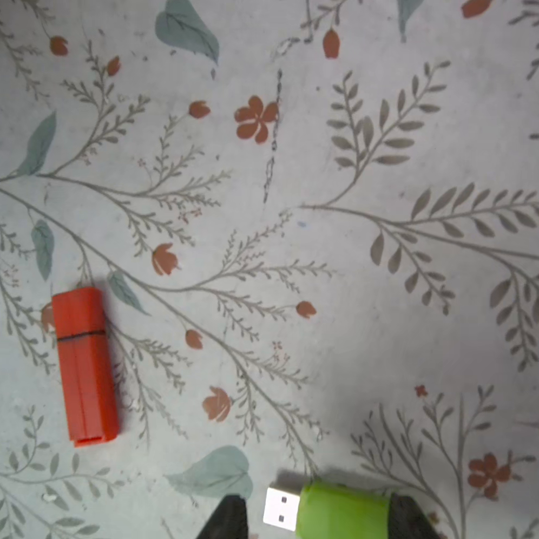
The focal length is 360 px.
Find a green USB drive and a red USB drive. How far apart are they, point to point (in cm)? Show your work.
Green USB drive: at (336, 525), depth: about 12.1 cm
Red USB drive: at (84, 366), depth: about 13.8 cm
Difference across the image: about 10.6 cm
Depth difference = 13.8 - 12.1 = 1.7 cm
Straight-line distance = sqrt(difference across the image^2 + depth difference^2) = sqrt(10.6^2 + 1.7^2) = 10.7 cm
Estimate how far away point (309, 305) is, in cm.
13.3
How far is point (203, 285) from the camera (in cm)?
13.9
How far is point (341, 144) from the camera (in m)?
0.13
